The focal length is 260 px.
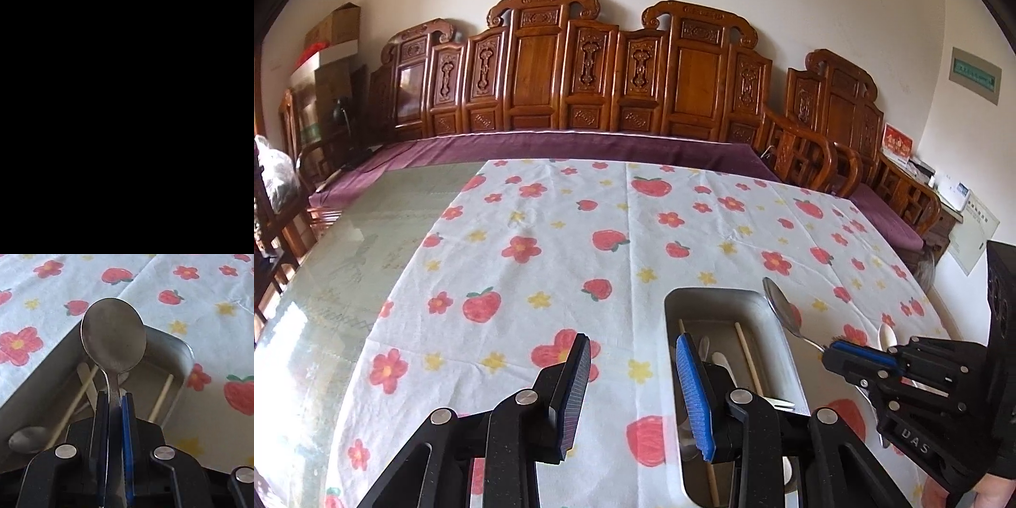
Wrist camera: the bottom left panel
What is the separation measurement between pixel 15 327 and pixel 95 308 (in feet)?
0.758

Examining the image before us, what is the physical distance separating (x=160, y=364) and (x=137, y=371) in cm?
2.6

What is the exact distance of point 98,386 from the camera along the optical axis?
0.277 m

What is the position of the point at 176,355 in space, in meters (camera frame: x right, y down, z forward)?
(0.049, -0.025, 0.257)

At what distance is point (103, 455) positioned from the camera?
0.285 ft

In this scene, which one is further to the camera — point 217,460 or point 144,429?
point 217,460

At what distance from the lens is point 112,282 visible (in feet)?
1.277

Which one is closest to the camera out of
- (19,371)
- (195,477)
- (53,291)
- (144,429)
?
(195,477)

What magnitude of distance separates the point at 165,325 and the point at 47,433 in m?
0.197

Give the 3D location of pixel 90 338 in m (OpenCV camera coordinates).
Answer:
(-0.021, -0.024, 0.149)

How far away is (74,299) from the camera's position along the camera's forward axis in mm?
367

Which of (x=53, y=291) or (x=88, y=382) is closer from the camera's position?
(x=88, y=382)

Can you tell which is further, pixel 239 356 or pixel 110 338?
pixel 239 356

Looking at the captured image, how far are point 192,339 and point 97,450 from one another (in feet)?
0.851

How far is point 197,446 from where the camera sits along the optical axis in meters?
0.240

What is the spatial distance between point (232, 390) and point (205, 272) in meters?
0.234

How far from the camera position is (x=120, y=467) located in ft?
0.333

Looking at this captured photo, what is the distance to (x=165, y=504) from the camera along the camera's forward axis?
7.4 centimetres

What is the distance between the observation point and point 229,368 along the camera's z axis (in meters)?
0.291

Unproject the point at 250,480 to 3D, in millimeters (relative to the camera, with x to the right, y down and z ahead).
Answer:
(37, 32, 70)

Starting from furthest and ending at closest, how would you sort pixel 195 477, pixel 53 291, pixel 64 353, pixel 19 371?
pixel 53 291, pixel 19 371, pixel 64 353, pixel 195 477

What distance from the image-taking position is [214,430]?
24.8 cm
